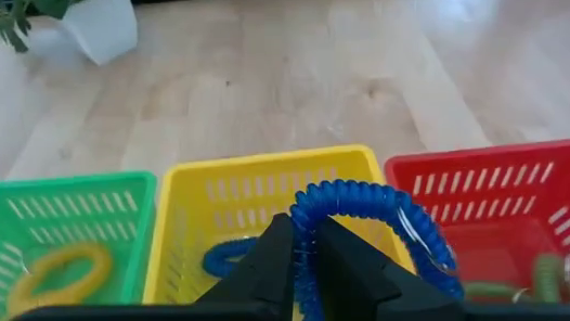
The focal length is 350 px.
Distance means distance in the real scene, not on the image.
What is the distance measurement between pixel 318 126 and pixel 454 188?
119mm

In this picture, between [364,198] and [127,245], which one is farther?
[127,245]

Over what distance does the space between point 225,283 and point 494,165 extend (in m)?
0.177

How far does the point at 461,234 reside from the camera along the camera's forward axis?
21.4cm

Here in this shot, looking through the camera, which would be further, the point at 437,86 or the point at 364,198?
the point at 437,86

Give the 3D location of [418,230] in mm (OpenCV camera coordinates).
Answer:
(38, 20, 100)

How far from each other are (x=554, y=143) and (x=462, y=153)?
4.8cm

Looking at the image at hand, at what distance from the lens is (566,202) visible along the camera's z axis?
19.8 centimetres

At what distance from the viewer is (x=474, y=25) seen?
0.372 meters

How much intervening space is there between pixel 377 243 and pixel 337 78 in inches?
7.59

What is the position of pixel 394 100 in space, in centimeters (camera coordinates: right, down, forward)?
(9.3, -5.1, 30.3)

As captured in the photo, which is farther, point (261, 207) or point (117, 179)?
point (261, 207)

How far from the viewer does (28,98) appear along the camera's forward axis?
334 millimetres

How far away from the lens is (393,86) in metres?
0.315

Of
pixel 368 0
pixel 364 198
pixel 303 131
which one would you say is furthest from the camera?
pixel 368 0

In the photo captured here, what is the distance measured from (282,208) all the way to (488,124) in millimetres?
181

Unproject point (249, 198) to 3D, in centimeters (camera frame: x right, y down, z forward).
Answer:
(-2.1, 2.3, 20.6)

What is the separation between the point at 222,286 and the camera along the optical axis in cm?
6.3

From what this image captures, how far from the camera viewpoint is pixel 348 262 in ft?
0.242

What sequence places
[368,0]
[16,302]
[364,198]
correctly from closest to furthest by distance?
[364,198] → [16,302] → [368,0]

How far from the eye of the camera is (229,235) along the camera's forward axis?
0.719 feet

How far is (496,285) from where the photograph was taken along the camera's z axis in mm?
187

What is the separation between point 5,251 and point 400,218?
223 millimetres
